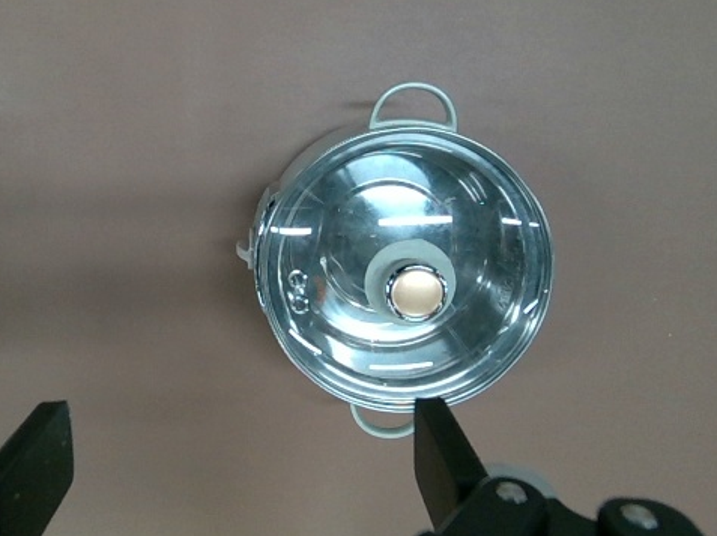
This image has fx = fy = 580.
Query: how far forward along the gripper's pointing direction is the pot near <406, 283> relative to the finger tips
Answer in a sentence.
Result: In the pointing direction, the distance still to close between the jaws and the pot near <406, 283> is 27.1 cm.
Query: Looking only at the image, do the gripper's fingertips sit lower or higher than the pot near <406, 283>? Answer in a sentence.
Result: In the image, the gripper's fingertips appear lower than the pot near <406, 283>.
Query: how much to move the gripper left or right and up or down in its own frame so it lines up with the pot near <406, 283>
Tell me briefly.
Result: It's 10.7 cm right and 3.6 cm down.
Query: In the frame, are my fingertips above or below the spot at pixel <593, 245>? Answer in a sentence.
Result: The fingertips appear below the spot at pixel <593, 245> in the frame.
